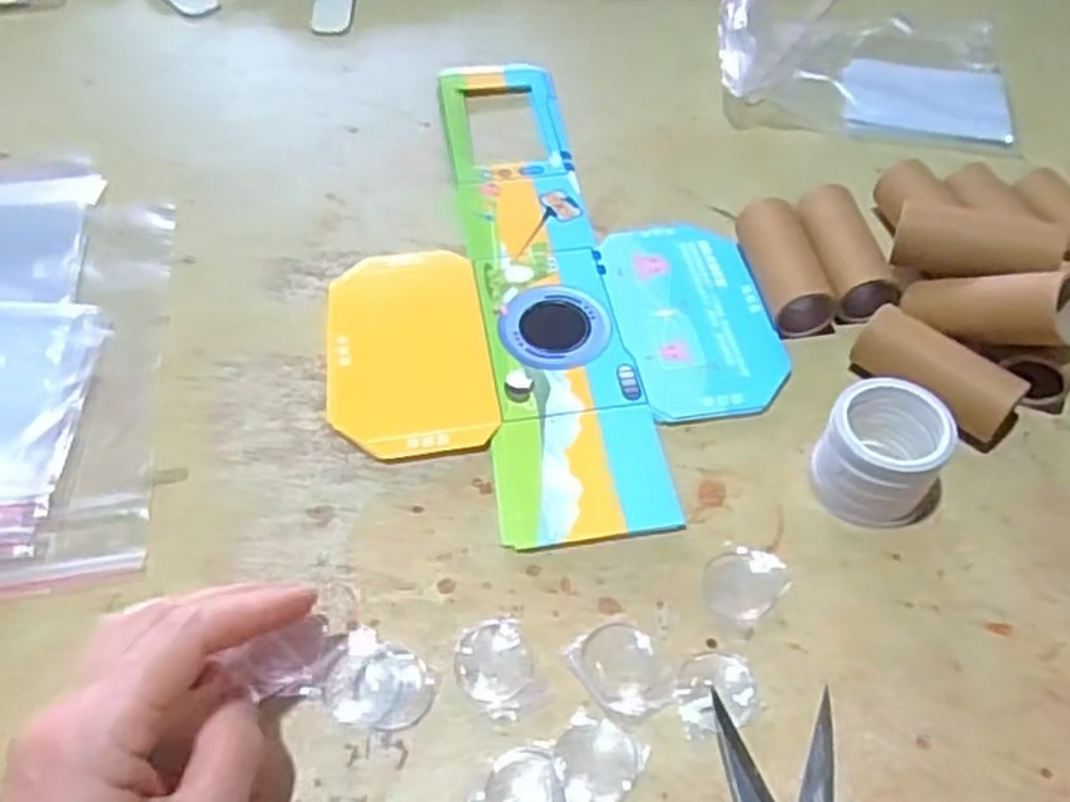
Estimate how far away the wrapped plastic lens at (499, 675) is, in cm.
33.5
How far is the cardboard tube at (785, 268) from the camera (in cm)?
44.9
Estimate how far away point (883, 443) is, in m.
0.35
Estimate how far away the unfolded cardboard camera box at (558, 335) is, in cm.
47.2
